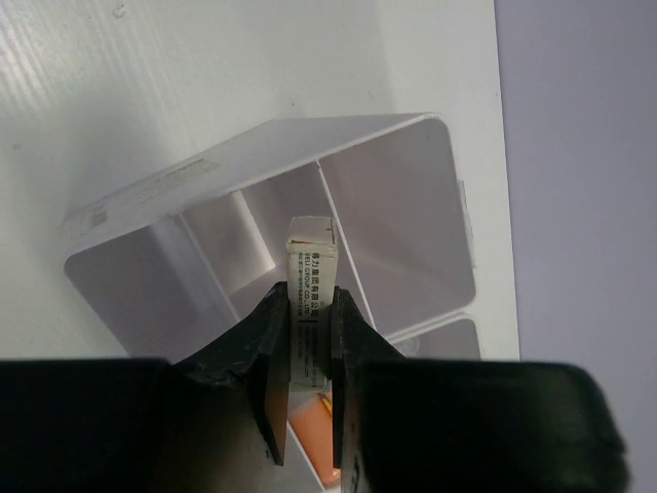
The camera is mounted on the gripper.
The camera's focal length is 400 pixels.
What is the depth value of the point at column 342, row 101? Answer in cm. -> Roughly 27.7 centimetres.
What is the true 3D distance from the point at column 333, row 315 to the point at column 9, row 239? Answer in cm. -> Around 18.2 centimetres, point to point.
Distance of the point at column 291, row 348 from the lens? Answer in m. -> Depth: 0.124 metres.
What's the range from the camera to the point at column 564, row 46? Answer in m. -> The point at column 564, row 46 sits about 0.304 metres away.
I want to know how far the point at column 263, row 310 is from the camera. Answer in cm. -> Maybe 11.3 centimetres.
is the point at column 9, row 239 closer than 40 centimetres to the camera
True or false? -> true
